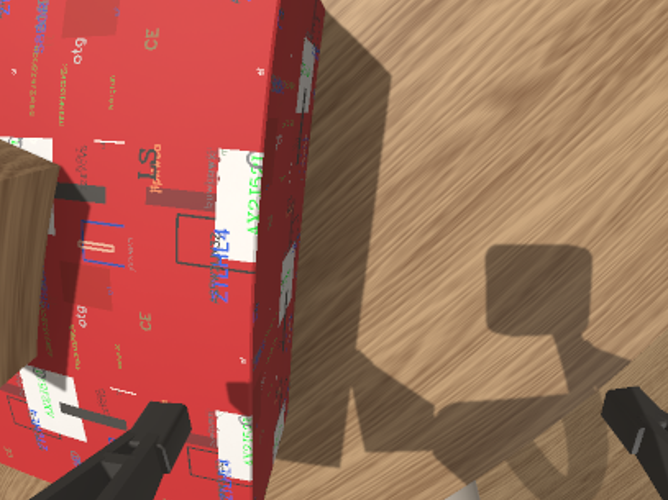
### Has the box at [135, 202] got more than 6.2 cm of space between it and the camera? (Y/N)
Y.

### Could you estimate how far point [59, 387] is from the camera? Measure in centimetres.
15.8

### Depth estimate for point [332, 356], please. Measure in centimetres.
25.0

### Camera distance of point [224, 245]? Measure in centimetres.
13.5

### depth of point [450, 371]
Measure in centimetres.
24.7

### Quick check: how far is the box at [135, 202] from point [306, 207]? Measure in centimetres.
10.5

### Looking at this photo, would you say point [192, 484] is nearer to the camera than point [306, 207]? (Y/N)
Y.

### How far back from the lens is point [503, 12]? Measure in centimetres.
19.2

